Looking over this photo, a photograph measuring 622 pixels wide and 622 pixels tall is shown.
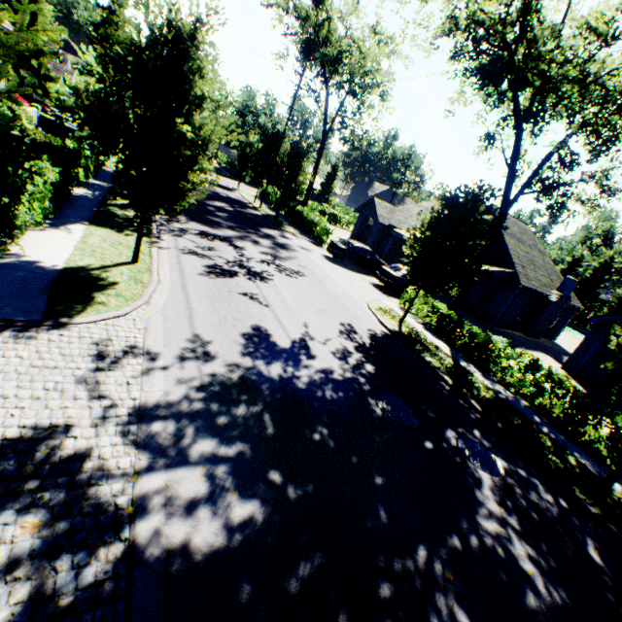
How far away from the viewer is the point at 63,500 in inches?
135

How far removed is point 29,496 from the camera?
11.0ft

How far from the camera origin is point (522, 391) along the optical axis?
12492 millimetres

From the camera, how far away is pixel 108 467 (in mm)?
3934

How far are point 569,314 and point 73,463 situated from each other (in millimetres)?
33943

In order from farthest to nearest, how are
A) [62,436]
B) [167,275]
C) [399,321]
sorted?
[399,321]
[167,275]
[62,436]

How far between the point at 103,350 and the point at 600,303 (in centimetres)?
8282

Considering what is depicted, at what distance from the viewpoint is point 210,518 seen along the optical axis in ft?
12.7

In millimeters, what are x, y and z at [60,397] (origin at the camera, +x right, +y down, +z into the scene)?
(-3637, 1264, 4520)

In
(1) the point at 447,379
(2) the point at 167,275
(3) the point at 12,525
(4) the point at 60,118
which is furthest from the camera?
(1) the point at 447,379

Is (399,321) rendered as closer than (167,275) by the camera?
No

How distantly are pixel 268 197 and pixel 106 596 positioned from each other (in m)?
37.4

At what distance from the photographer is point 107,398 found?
4812 millimetres

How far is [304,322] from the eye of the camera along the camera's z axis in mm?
10391

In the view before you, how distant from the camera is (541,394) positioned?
36.2 ft

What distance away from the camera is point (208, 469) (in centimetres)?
443

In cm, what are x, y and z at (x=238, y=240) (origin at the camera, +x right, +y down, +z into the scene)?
(-387, -377, 1664)

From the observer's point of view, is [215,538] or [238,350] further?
[238,350]

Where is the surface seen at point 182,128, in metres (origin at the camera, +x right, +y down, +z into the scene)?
(-2.90, -4.10, 7.00)

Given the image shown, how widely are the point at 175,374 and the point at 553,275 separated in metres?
30.1

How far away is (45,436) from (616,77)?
54.1ft

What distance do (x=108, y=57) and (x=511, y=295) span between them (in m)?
24.3

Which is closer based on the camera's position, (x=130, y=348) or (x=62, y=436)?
(x=62, y=436)
